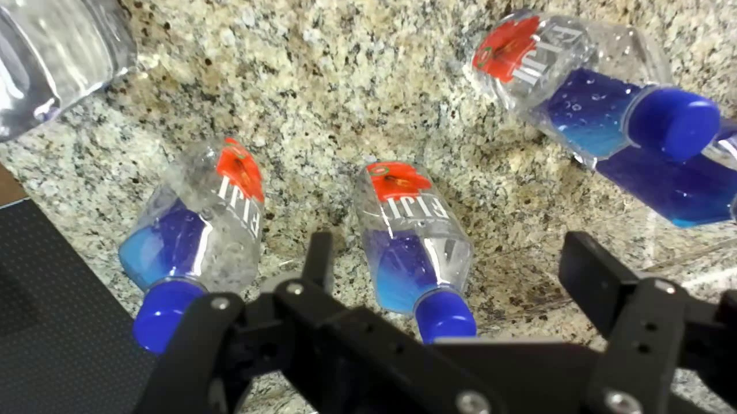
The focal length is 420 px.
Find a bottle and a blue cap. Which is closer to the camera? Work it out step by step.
Bottle: pixel (418, 249), depth ~ 25.2 cm
Blue cap: pixel (444, 315), depth ~ 22.1 cm
Compare the depths: 22.1 < 25.2
Answer: blue cap
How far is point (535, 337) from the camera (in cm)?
34.2
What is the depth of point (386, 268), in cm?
25.9
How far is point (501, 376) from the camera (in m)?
0.086
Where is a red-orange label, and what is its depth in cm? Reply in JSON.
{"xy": [236, 167], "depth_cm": 28.9}
